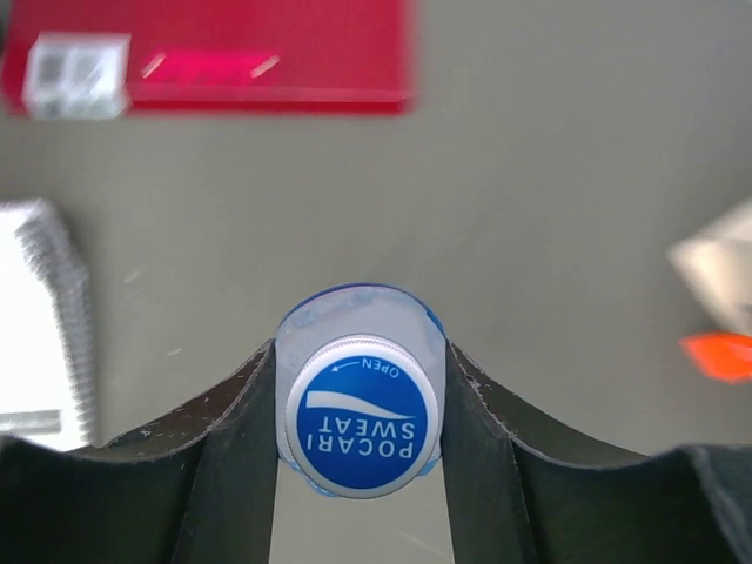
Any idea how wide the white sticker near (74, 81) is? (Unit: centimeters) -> roughly 7.5cm
